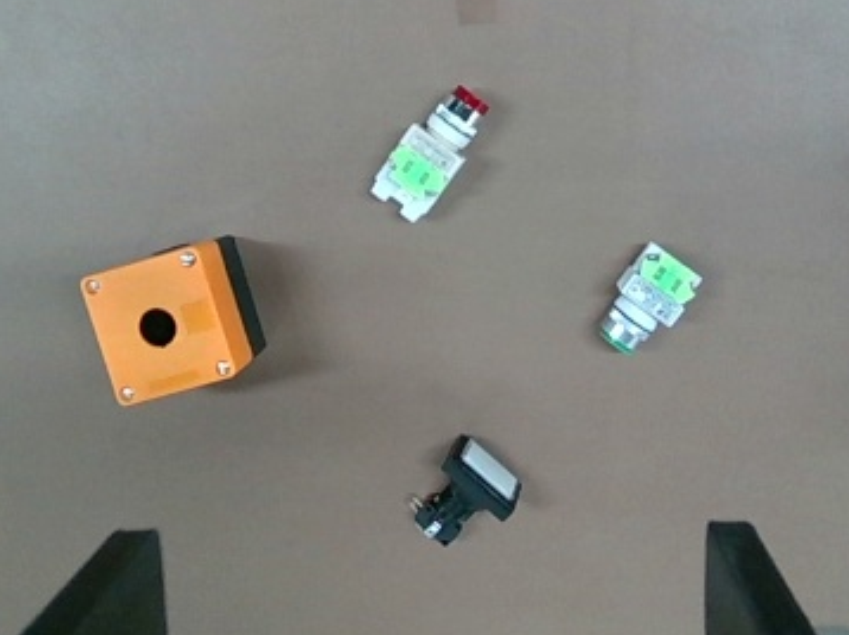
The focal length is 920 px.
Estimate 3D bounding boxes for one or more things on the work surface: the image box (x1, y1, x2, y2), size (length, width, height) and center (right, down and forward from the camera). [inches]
orange box: [81, 237, 266, 405]; [3.1, 3.0, 2.9]; [-5.4, -0.2, 21.8] in

